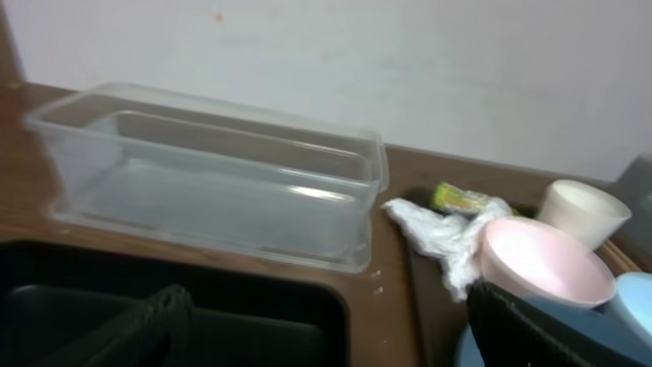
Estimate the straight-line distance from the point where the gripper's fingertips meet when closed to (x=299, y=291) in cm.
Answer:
17.7

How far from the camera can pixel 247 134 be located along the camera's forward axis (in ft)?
1.35

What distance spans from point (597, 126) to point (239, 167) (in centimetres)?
65.2

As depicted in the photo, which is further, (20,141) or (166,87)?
(166,87)

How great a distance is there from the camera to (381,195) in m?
0.47

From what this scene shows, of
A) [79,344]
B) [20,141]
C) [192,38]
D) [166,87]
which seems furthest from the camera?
[166,87]

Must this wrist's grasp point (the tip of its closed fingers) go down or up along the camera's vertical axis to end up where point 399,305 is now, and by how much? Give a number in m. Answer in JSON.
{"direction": "down", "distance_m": 0.081}

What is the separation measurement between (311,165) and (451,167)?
11.80 inches

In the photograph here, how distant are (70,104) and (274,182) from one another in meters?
0.22

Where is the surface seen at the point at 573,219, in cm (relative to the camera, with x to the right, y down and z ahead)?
(26.5, 3.8, 35.4)

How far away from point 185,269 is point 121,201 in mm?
122

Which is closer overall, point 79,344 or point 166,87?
point 79,344

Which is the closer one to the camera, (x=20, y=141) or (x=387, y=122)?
(x=20, y=141)

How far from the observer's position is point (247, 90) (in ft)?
1.96

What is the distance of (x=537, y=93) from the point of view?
1.882ft

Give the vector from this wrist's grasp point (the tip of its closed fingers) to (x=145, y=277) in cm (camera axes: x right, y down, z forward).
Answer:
(-14.6, 4.1, 16.8)

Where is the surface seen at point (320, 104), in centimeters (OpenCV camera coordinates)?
(-1.4, -14.6, 60.4)

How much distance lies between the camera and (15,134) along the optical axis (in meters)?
0.46

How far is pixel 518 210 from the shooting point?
49.0 cm

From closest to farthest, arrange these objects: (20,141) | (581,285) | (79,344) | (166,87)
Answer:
(79,344)
(581,285)
(20,141)
(166,87)

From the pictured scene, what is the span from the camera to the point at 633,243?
46.9 cm

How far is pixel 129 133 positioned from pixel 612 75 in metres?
0.75

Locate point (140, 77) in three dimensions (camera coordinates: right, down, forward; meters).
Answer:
(-0.343, -0.194, 0.598)

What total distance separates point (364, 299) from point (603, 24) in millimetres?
574

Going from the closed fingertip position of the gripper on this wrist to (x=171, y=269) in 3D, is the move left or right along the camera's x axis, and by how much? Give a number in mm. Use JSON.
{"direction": "left", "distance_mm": 123}

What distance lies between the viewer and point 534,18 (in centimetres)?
51.7

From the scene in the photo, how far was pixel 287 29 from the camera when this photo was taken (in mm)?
542
